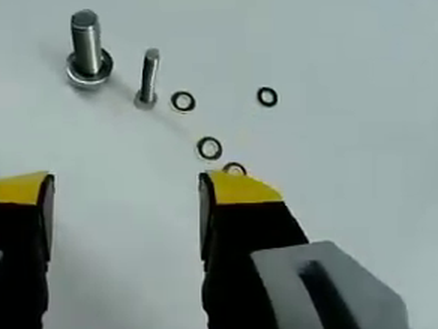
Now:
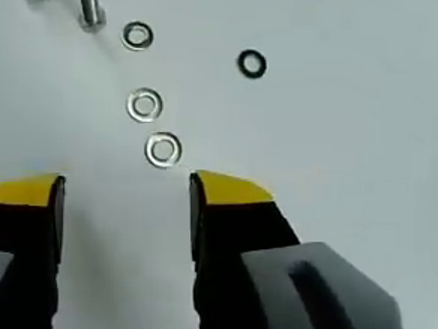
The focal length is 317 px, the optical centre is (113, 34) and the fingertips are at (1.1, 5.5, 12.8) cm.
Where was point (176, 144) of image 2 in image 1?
[242, 170]
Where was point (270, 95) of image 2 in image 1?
[286, 117]
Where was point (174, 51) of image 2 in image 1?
[212, 105]
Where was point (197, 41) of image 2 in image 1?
[224, 92]
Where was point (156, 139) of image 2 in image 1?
[227, 171]
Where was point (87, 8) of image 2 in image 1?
[146, 92]
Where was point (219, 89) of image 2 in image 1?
[252, 121]
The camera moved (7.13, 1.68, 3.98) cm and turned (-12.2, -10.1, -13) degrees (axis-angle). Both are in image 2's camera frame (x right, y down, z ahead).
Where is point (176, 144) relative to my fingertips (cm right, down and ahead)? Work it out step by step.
Match in image 1: (242, 170)
Lens distortion: too large to triangulate
Depth ≈ 15.7 cm
Right of the camera ≈ 3.3 cm
Down from the camera ≈ 5.8 cm
From the fingertips = (right, down, depth) − fingertips = (3.3, 5.8, 15.7) − (1.1, 5.5, 12.8) = (2.2, 0.3, 2.9) cm
Between the fingers? no
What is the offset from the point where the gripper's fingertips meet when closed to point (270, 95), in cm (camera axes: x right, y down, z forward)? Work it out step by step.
Match in image 1: (286, 117)
Lens distortion: too large to triangulate
Depth ≈ 16.8 cm
Right of the camera ≈ 9.3 cm
Down from the camera ≈ 3.6 cm
From the fingertips = (right, down, depth) − fingertips = (9.3, 3.6, 16.8) − (1.1, 5.5, 12.8) = (8.2, -1.9, 4.0) cm
Between the fingers? no
